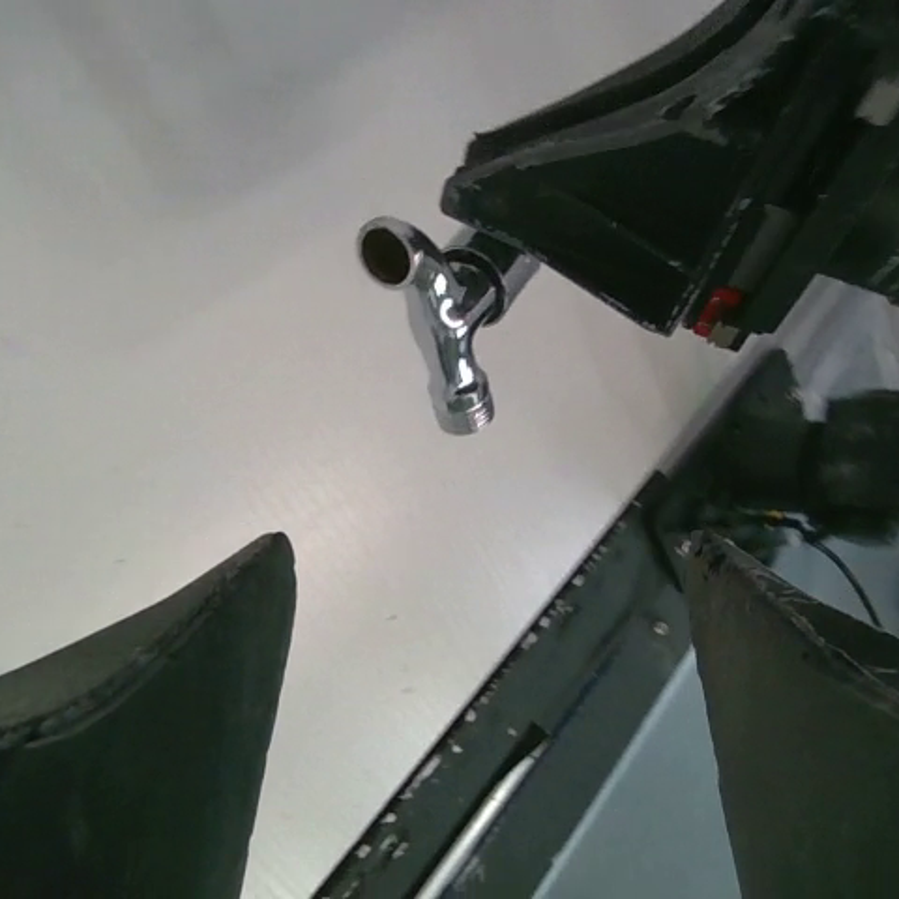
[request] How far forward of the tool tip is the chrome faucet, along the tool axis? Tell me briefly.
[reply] About 10.7 cm along the axis.
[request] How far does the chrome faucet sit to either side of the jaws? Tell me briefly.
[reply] Around 0.8 cm to the left.
